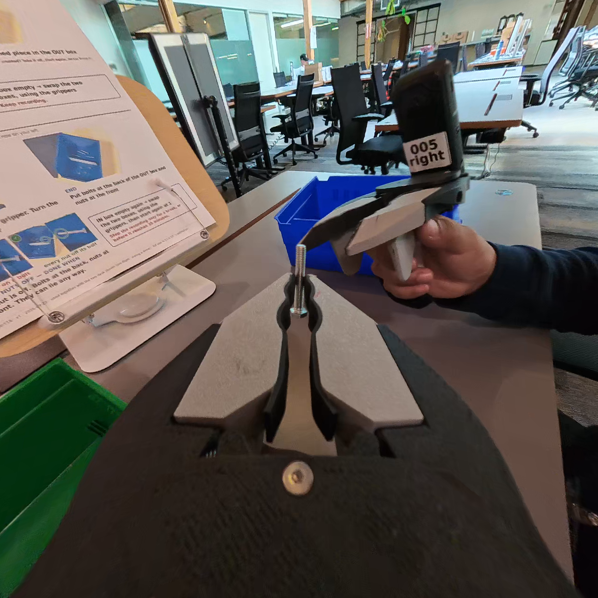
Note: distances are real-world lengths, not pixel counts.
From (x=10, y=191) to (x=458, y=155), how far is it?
43.5cm

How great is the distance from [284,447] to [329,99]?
5.32m

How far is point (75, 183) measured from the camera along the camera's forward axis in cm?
29.4

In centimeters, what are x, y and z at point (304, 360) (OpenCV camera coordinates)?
(0.7, 8.0, 33.0)

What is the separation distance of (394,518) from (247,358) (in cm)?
5.3

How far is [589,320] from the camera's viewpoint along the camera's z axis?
0.29m

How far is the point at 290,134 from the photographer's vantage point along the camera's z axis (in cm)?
368.3

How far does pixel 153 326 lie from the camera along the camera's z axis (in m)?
0.41

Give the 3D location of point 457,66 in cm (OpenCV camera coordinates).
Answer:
(266.0, -389.5, 430.3)

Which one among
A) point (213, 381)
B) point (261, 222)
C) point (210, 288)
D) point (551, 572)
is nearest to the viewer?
point (551, 572)

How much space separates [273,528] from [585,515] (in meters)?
0.38

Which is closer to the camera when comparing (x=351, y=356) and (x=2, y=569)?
(x=351, y=356)

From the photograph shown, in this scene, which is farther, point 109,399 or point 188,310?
point 188,310

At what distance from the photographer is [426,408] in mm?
66

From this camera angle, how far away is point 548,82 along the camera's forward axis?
3.02 metres

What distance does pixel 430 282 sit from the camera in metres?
0.27

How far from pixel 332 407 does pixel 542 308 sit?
0.35 meters

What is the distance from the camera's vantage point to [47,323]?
0.26m

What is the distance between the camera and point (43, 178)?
27.7 centimetres

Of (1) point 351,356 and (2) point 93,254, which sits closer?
(1) point 351,356

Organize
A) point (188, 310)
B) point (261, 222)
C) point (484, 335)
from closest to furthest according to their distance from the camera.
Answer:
1. point (484, 335)
2. point (188, 310)
3. point (261, 222)

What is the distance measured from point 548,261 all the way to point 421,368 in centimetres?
31.6

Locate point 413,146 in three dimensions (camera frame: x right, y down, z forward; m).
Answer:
(0.106, -0.141, 0.238)
